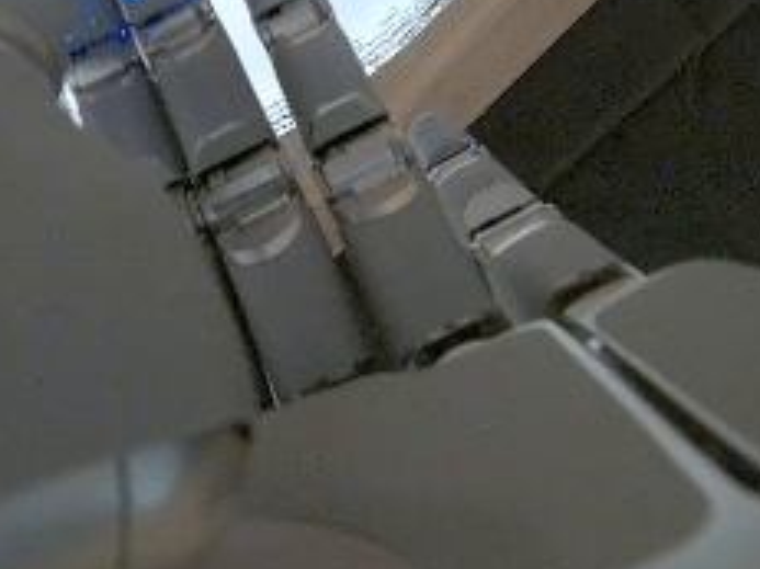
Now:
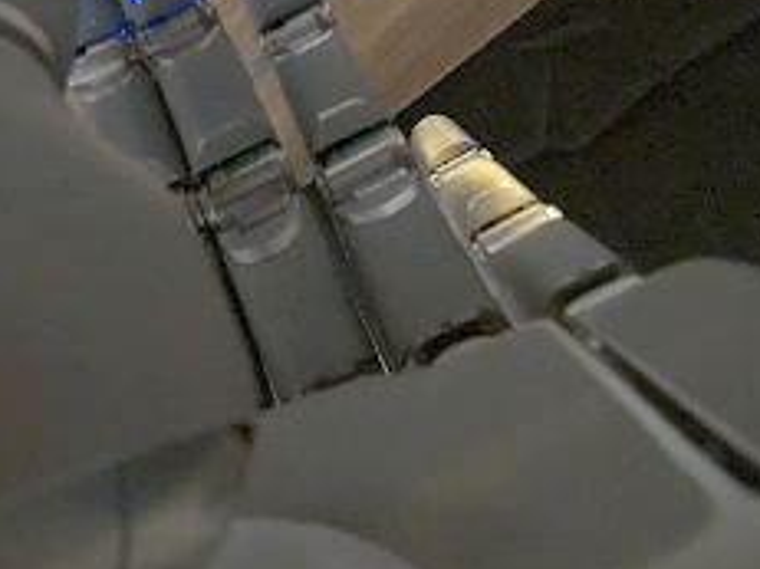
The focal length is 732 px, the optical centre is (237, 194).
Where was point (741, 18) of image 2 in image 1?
[579, 149]
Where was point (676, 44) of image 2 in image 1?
[541, 171]
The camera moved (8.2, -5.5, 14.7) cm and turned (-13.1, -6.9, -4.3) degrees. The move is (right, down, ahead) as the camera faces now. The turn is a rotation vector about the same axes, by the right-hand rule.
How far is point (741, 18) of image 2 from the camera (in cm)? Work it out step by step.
Same point in image 1: (579, 149)
Lens distortion: small, but non-square pixels can throw off triangulation
Estimated depth ≈ 43.9 cm
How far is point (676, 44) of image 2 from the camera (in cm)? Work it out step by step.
Same point in image 1: (541, 171)
Lens distortion: small, but non-square pixels can throw off triangulation
Estimated depth ≈ 47.8 cm
